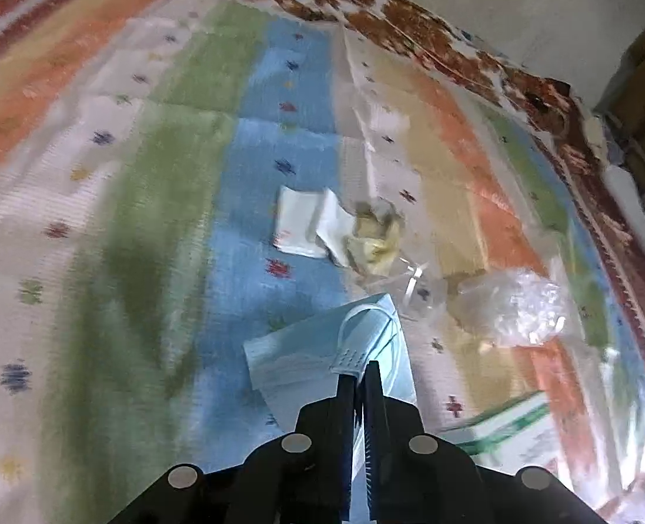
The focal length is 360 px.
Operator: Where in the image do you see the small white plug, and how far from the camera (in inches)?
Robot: No small white plug visible.
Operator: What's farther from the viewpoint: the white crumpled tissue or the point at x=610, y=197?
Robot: The point at x=610, y=197.
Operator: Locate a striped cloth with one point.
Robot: x=59, y=229
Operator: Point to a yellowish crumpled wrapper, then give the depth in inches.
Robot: x=376, y=240, 12.1 in
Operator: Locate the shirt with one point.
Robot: No shirt visible.
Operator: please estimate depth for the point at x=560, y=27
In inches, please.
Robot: 32.2 in.
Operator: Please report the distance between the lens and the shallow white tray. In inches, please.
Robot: Shallow white tray not visible.
